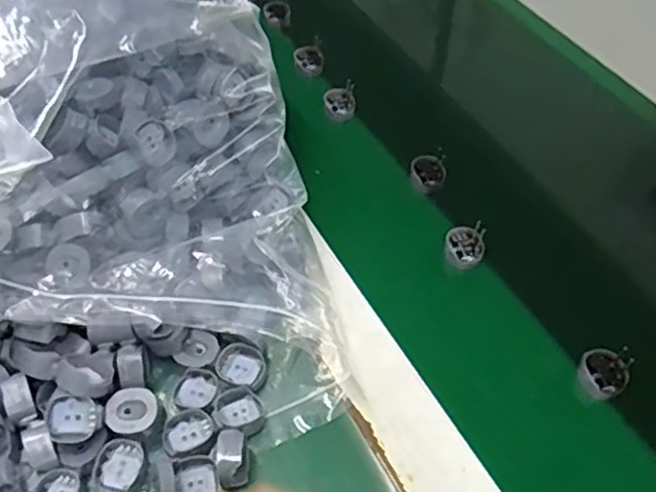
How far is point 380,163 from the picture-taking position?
53.6cm

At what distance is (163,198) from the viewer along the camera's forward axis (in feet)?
1.337

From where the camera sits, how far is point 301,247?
1.426 feet

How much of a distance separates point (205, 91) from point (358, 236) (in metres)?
0.163

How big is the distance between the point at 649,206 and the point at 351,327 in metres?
0.375

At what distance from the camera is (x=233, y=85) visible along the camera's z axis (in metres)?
0.433

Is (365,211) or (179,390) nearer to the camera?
(179,390)

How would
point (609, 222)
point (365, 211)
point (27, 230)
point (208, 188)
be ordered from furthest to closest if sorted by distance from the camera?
point (609, 222)
point (365, 211)
point (208, 188)
point (27, 230)

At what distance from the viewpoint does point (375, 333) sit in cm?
42.2

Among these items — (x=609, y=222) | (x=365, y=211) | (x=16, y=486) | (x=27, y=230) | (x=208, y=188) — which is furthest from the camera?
(x=609, y=222)

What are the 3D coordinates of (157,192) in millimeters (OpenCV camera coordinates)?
(-104, -33, 404)

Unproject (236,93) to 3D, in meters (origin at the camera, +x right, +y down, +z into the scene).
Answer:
(-0.060, -0.100, 0.435)

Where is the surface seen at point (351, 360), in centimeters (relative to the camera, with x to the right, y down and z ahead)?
(1.4, 7.0, 40.4)

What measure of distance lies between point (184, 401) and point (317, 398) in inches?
3.05

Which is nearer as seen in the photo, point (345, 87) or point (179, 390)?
point (179, 390)

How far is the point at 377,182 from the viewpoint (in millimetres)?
531

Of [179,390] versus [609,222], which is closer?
[179,390]

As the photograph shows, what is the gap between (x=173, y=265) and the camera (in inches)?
14.88

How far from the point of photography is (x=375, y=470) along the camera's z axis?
366 mm

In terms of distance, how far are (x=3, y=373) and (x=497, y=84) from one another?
2.375ft

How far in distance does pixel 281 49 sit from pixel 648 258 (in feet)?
1.333

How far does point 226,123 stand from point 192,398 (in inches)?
6.84

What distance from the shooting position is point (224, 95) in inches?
16.97
